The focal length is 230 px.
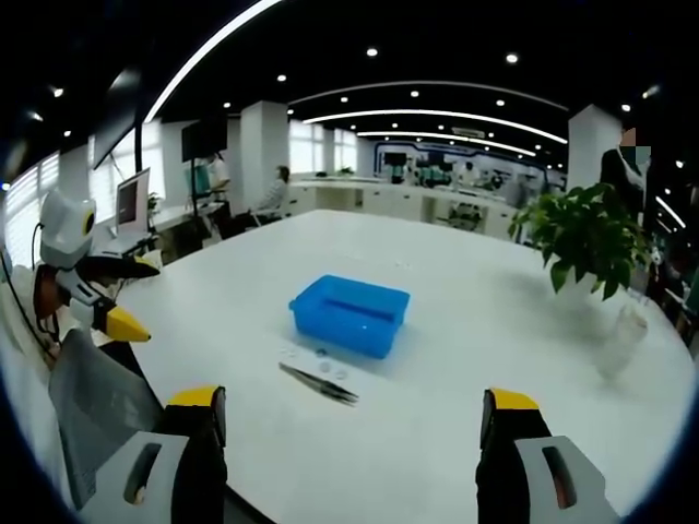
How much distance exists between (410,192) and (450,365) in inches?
101.73

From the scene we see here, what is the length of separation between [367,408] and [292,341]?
16.4cm

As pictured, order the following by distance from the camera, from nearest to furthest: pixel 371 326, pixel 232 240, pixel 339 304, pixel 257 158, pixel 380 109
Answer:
pixel 371 326
pixel 339 304
pixel 232 240
pixel 257 158
pixel 380 109

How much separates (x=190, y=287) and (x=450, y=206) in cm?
458.5

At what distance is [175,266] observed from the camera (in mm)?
600

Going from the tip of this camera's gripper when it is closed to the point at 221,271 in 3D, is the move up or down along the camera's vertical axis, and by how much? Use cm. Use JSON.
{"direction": "up", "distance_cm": 8.3}

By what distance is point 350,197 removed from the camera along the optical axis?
3.985 meters

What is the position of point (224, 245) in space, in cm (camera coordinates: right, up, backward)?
(-47.8, 12.7, -76.5)

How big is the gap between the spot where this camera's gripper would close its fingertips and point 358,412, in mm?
150

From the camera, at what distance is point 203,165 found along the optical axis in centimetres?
141.6

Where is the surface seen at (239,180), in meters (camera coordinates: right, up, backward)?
(-2.434, 2.128, -4.251)

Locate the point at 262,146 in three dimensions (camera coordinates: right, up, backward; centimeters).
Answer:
(-162.3, 239.5, -346.5)

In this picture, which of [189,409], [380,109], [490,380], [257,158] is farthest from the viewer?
[380,109]

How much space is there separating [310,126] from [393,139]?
7.380 ft

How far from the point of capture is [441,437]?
0.202 meters

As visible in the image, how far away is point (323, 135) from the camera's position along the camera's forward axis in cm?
541.0

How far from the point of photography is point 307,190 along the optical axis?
3.307 m

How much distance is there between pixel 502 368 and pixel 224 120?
2186 millimetres

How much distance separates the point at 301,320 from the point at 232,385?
5.87 inches

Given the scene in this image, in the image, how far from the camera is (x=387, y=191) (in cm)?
268.2

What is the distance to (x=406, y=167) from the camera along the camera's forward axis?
5.093 meters

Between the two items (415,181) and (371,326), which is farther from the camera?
(415,181)

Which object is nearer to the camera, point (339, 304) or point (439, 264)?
point (339, 304)

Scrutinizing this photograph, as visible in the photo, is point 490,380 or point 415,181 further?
point 415,181

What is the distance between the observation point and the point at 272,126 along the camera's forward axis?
3.446m

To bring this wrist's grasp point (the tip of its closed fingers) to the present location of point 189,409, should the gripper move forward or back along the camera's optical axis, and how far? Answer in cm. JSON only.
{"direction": "back", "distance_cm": 6.1}

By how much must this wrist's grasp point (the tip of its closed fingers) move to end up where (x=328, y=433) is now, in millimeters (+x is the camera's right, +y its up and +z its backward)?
(-31, -110, -88)
